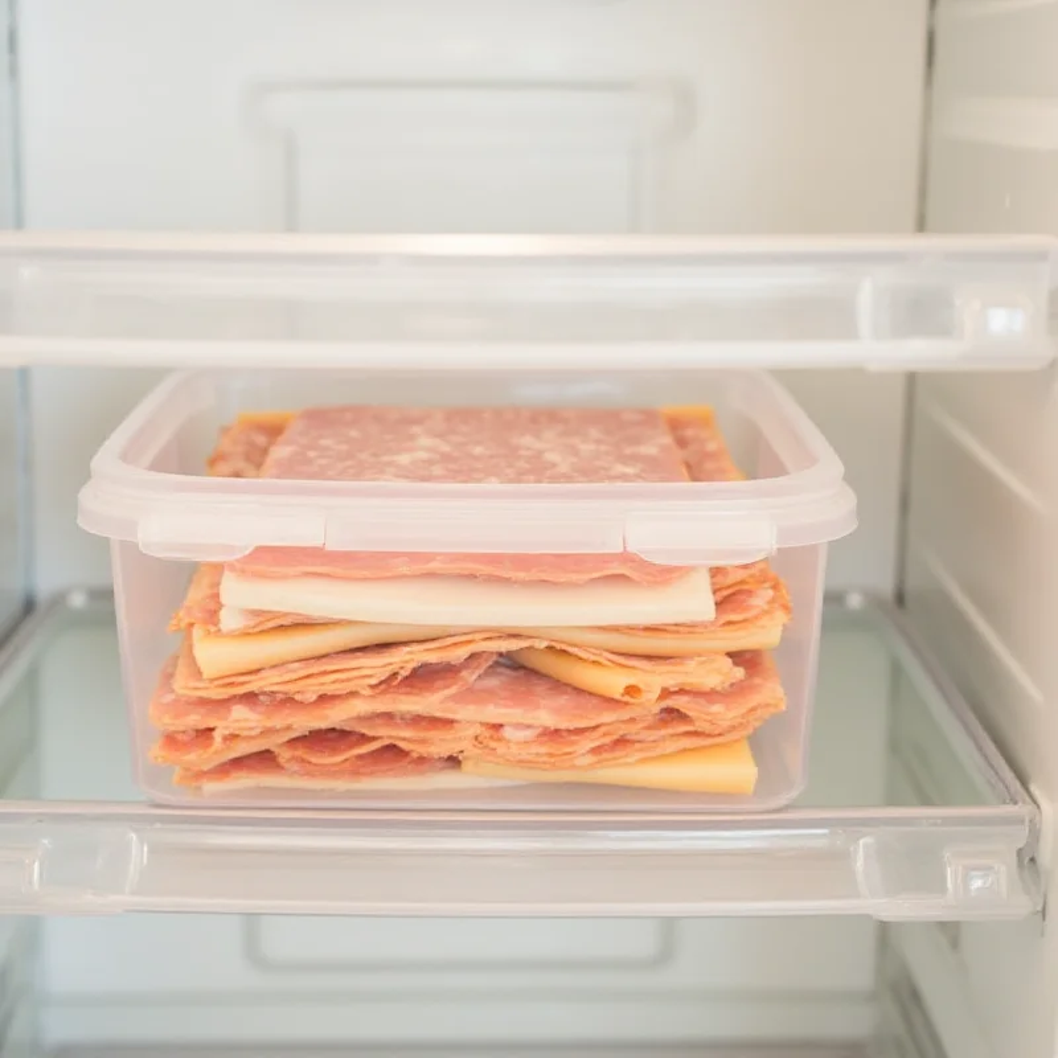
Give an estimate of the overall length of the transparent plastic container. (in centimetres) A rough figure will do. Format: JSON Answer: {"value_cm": 18}
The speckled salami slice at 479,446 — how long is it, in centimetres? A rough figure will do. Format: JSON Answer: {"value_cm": 10}
